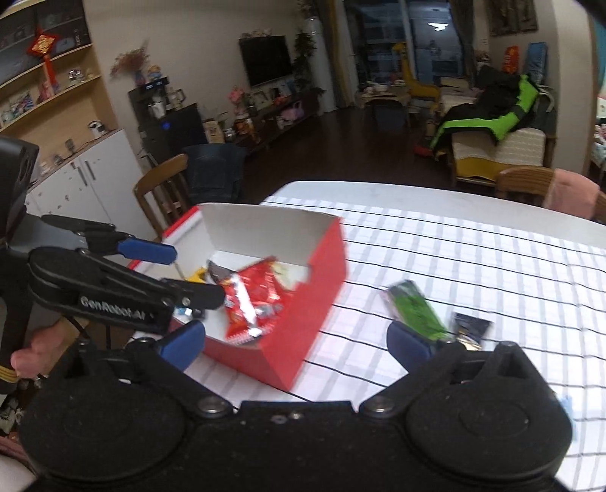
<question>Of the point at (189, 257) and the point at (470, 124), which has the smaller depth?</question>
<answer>point at (189, 257)</answer>
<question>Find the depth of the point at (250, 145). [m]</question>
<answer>2.82</answer>
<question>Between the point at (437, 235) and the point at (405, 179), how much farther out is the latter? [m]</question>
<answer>1.58</answer>
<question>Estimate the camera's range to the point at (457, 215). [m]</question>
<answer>0.47</answer>
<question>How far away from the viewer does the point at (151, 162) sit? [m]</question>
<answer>1.97</answer>
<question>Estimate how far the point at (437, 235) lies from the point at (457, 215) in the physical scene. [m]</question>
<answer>0.08</answer>
